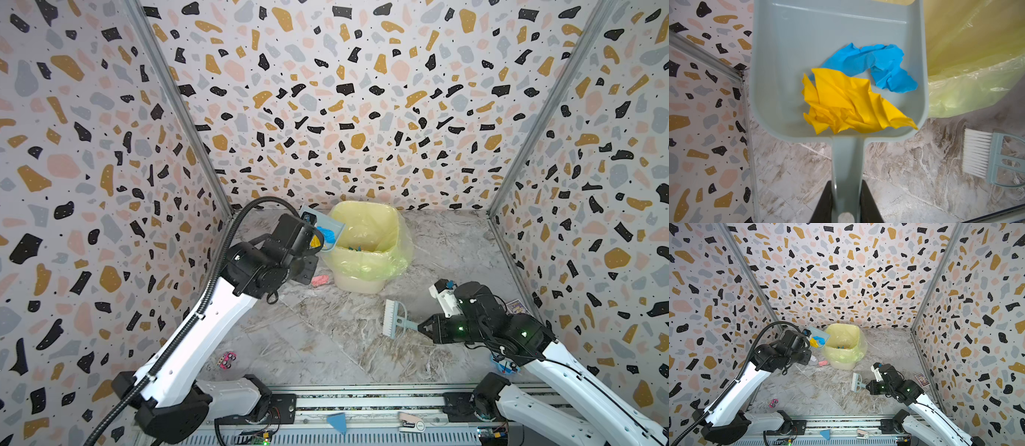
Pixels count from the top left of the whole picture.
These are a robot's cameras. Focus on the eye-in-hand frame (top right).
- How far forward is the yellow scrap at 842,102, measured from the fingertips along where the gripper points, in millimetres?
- ~41 millimetres
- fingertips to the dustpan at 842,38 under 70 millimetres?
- No
